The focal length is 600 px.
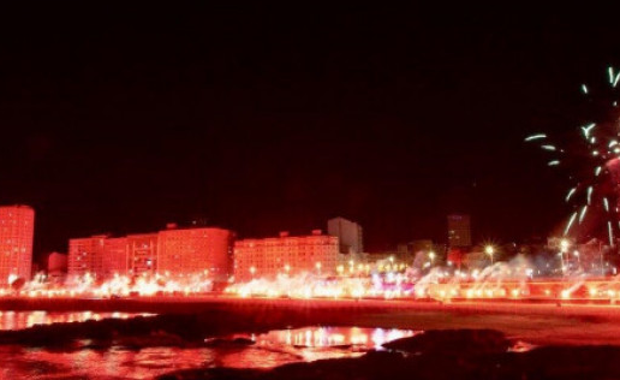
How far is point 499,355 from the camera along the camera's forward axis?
22.1m

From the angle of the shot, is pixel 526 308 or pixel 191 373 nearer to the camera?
pixel 191 373

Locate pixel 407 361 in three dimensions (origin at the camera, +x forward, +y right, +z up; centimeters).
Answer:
(2165, 353, -621)

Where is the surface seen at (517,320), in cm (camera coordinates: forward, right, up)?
(3430, 1178, -745)

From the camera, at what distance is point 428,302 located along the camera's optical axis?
47.3 meters

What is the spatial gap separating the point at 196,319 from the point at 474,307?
73.7 ft

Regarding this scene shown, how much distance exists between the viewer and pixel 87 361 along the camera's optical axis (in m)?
26.3

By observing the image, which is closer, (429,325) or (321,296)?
(429,325)

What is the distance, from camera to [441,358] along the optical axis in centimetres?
2173

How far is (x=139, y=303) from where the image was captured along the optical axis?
7383 cm

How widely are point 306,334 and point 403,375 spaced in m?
18.2

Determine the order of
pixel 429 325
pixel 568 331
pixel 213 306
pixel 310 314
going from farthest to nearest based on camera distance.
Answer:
pixel 213 306, pixel 310 314, pixel 429 325, pixel 568 331

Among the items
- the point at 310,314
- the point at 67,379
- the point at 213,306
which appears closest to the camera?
the point at 67,379

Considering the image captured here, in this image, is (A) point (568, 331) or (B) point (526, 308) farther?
(B) point (526, 308)

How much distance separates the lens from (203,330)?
136ft

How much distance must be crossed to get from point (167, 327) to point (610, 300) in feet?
97.1

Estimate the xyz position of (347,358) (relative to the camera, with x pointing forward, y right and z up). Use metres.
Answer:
(22.52, 1.42, -6.38)

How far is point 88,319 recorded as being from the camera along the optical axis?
175 feet

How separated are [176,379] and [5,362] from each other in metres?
12.1

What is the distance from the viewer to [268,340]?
109ft

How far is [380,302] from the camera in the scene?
50845mm

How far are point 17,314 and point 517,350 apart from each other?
60218mm

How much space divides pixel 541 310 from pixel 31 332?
105 feet
